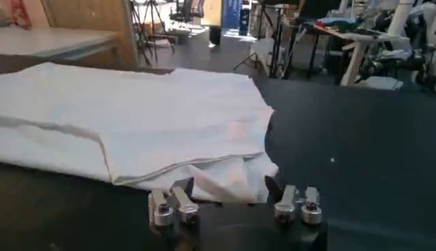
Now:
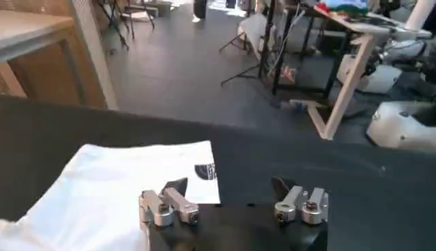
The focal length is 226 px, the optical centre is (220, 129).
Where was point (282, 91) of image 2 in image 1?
hidden
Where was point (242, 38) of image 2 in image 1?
[254, 58]
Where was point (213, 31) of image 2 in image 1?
[227, 54]
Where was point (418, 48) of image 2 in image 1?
[407, 55]
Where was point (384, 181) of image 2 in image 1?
[331, 94]
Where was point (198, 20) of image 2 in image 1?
[214, 45]
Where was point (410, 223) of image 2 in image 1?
[338, 106]
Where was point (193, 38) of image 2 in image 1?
[209, 60]
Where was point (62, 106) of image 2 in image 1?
[134, 66]
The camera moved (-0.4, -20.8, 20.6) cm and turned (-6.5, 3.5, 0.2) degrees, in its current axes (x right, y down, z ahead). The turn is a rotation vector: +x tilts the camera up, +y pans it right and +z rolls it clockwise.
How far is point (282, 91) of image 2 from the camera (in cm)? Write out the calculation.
In image 1: hidden, so can't triangulate
Depth ≈ 224.8 cm
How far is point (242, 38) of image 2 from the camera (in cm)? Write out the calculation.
In image 1: (254, 58)
Lens distortion: small
With the camera's turn undone = (254, 58) rotated by (6.5, -3.5, -0.2) degrees = (241, 29)
Parallax in y = 29 - 38 = -9 px, too small to triangulate
Depth ≈ 348.7 cm
